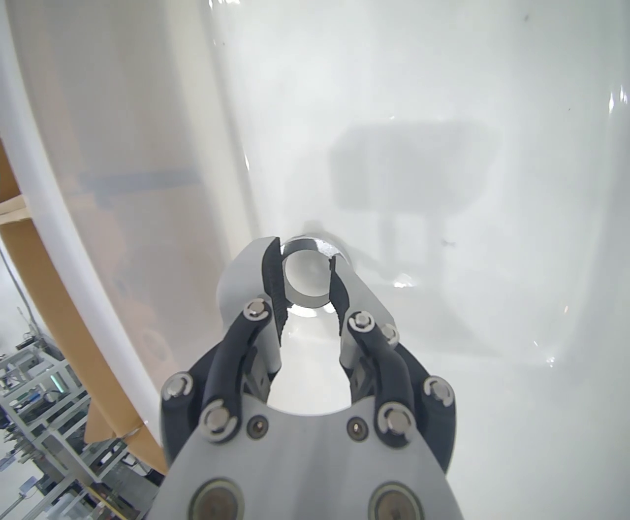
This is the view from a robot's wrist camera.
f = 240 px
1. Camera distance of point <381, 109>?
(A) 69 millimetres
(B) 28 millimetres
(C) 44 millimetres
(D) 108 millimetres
D
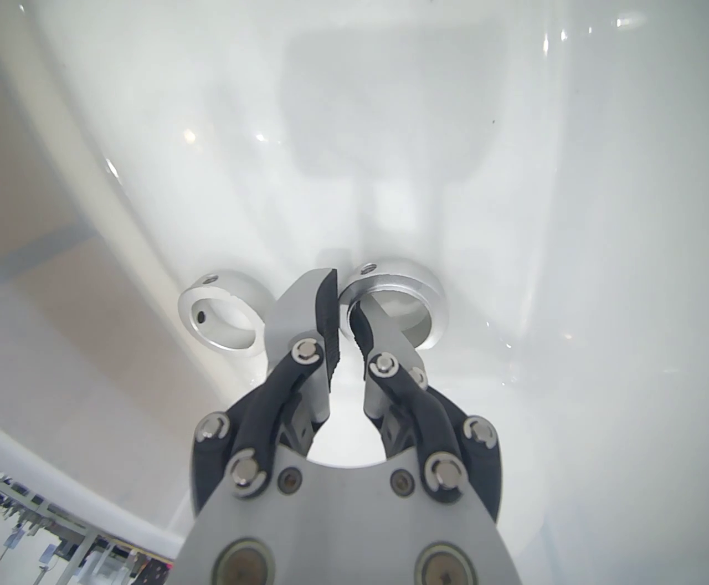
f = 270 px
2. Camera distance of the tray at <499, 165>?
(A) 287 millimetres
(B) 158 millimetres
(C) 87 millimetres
C
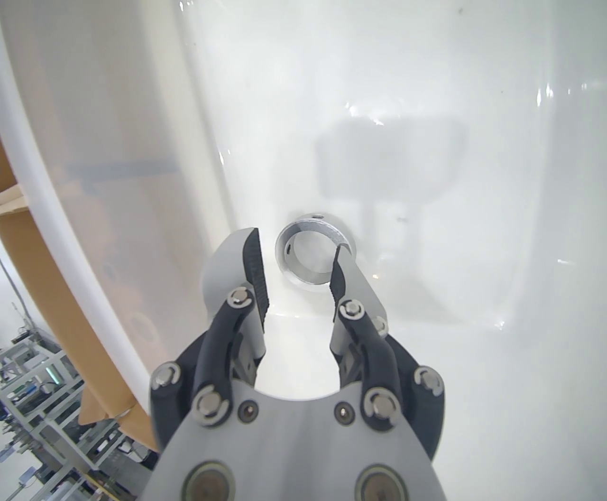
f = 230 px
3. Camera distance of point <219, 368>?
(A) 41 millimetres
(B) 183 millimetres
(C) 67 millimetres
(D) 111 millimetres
C
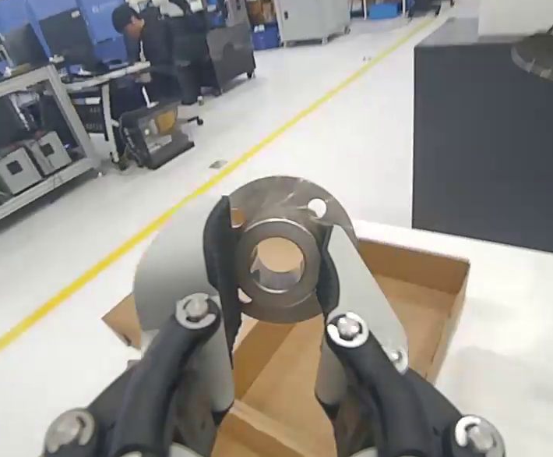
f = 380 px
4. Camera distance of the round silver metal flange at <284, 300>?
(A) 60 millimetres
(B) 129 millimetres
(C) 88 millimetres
B
